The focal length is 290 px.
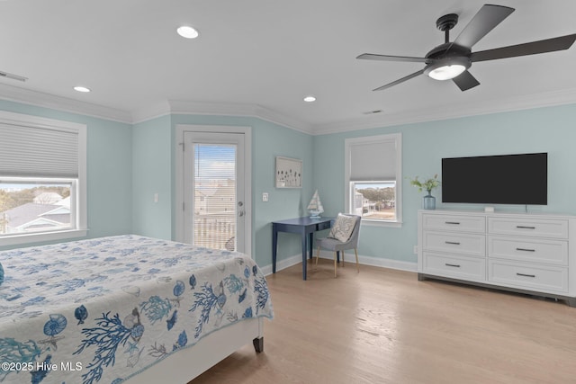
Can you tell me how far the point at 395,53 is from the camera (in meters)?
2.48

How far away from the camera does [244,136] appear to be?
157 inches

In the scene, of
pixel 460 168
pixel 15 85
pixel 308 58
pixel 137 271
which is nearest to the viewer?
pixel 137 271

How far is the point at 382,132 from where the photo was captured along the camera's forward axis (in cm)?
462

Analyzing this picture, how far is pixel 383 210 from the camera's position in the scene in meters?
4.69

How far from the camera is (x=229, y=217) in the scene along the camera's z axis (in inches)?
157

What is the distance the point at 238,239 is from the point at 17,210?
2.59m

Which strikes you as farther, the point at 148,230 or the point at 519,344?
the point at 148,230

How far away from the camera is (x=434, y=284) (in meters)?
3.81

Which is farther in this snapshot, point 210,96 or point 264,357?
point 210,96

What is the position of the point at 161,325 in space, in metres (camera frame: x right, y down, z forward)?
(-0.67, 0.71, 1.53)

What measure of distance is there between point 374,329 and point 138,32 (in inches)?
122

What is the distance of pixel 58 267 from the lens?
1878 mm

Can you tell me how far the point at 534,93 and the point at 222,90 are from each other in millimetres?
3753

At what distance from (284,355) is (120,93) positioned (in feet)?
11.2

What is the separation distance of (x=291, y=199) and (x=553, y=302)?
3474 millimetres

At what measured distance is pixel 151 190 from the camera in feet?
13.5

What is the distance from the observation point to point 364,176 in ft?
15.8

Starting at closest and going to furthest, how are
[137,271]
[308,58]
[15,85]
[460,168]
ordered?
[137,271] → [308,58] → [15,85] → [460,168]

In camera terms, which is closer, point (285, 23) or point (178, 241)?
point (285, 23)

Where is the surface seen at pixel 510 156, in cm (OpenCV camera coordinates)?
(281, -44, 365)

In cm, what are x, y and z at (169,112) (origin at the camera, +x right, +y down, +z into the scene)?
(-157, -105, 384)

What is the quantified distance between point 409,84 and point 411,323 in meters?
2.48
